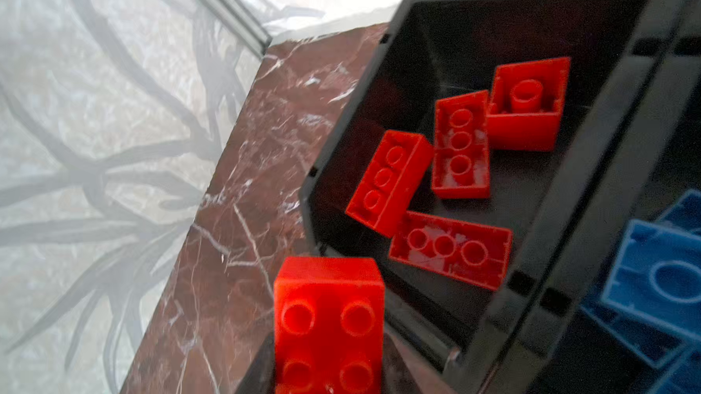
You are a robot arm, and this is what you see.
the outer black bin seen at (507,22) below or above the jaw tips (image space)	above
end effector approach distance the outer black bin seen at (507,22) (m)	0.101
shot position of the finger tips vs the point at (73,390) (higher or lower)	higher
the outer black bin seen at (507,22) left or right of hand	right
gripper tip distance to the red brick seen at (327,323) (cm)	2.6
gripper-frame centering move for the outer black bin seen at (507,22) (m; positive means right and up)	0.095, 0.101
